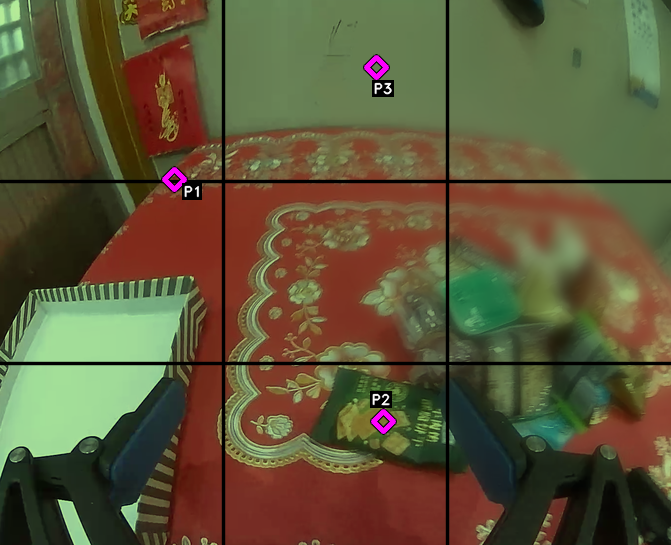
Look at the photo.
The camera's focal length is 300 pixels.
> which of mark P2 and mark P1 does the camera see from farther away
Mark P1 sits farther back.
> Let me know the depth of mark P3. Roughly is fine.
About 50 cm from the camera.
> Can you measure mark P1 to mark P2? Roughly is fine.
Straight line: 47 cm.
